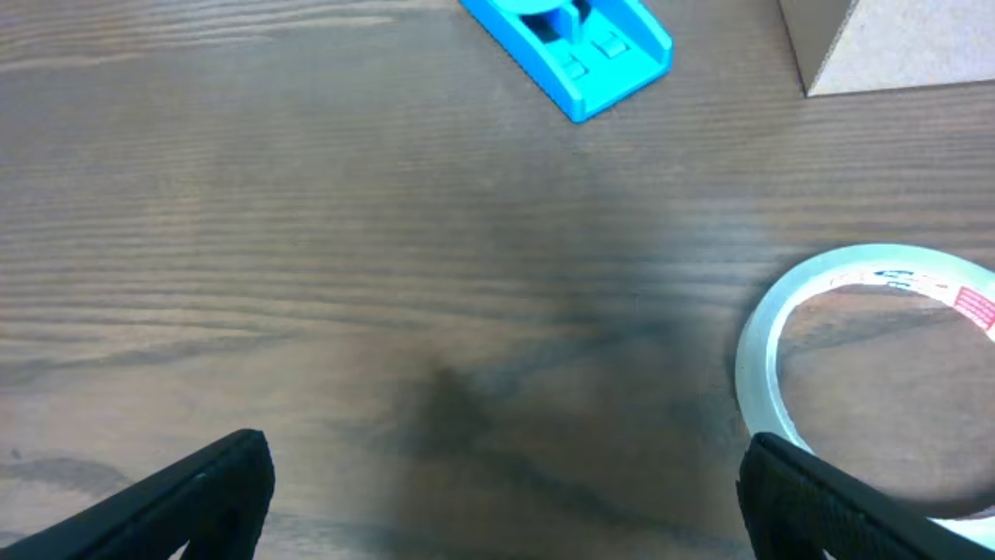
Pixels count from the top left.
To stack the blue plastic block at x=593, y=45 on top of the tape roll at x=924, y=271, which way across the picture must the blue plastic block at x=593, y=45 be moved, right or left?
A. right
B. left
A
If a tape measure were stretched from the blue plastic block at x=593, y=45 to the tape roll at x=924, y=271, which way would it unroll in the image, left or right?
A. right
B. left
A
